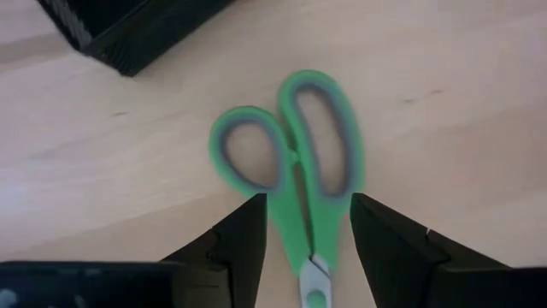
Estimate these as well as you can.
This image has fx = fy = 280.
The distance from the fingertips to the green-handled scissors at pixel x=294, y=154 is 4cm.
